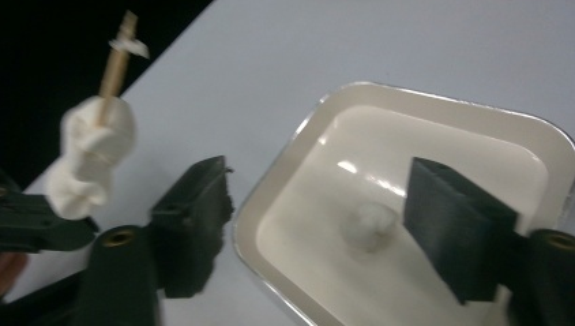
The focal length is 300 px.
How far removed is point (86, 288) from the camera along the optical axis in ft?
0.18

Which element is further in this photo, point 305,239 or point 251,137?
point 251,137

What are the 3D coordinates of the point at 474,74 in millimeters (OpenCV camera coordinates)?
(130, -61, 204)

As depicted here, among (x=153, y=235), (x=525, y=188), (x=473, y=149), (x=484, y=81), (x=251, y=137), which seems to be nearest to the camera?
(x=153, y=235)

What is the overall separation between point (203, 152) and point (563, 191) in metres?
0.25

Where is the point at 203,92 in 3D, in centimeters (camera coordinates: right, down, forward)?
(-9.7, -8.2, 34.0)

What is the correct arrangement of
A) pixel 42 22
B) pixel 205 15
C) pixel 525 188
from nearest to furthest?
pixel 525 188
pixel 205 15
pixel 42 22

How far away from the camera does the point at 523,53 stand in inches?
7.74

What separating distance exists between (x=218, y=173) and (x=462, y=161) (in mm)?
149

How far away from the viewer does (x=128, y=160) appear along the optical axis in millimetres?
330

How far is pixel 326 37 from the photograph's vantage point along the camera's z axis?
298 mm

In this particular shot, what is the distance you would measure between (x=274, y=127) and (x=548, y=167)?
18.4 cm

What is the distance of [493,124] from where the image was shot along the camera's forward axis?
167 millimetres

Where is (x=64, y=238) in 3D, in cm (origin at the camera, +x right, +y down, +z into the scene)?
(-10.7, 3.6, 14.1)

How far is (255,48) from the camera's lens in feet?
1.13

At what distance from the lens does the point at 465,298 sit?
72 millimetres

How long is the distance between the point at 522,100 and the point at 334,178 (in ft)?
0.41

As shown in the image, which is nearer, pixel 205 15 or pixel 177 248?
pixel 177 248

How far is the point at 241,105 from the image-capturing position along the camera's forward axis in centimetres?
29.6

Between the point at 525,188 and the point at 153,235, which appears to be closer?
the point at 153,235

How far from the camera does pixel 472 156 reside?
17.3 centimetres

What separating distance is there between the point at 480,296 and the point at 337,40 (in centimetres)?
26.5
